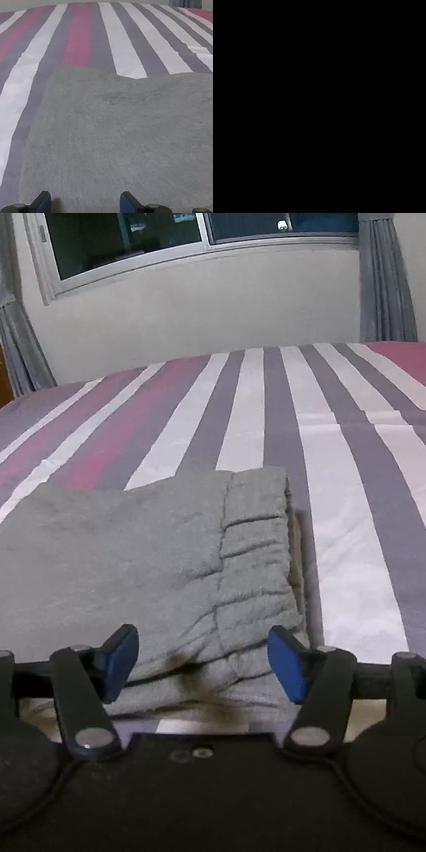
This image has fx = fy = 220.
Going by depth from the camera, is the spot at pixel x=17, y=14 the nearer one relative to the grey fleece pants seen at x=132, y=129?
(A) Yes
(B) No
B
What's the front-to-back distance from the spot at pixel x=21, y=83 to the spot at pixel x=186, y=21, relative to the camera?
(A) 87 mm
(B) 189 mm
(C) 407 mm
C
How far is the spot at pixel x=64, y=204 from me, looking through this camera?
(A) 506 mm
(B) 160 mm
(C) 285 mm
B
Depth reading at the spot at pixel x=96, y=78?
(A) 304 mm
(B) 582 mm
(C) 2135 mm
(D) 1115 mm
A
